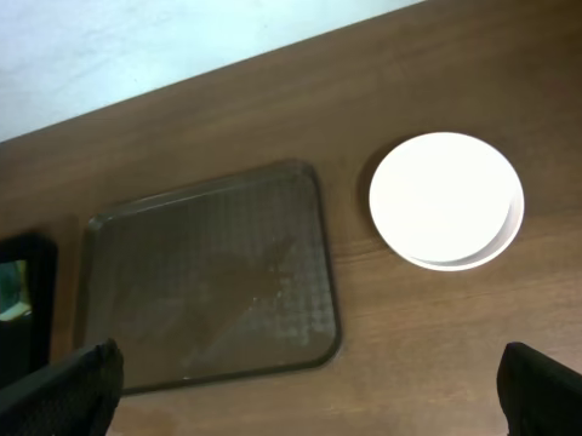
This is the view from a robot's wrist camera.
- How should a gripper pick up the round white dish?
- Pinch it gently by the rim
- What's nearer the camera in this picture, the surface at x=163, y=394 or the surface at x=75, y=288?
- the surface at x=163, y=394
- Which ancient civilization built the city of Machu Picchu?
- Machu Picchu was built by the Inca.
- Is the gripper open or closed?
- The gripper is open, with its two fingers far apart.
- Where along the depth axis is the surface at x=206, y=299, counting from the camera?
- 565 mm
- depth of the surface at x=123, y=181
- 705 mm
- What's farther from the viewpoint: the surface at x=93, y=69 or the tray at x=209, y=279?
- the surface at x=93, y=69
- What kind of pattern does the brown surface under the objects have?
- Wood grain
